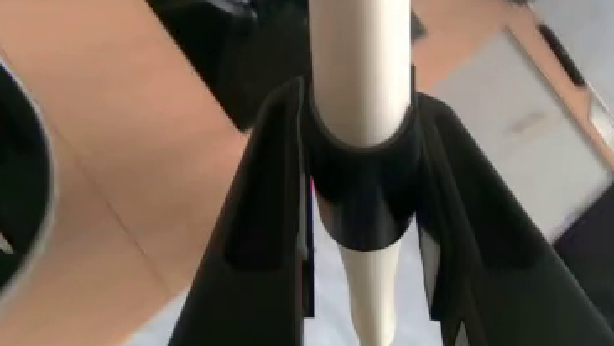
point (x=4, y=283) z-depth (centimeters):
19
point (x=452, y=230) depth from viewpoint (centimeters):
8
sensor-to-point (x=541, y=14) distance (centimeters):
165
point (x=205, y=182) depth from viewpoint (centimeters):
56
point (x=383, y=277) z-depth (centimeters):
12
point-to-point distance point (x=541, y=14)–point (x=452, y=230) (centimeters):
179
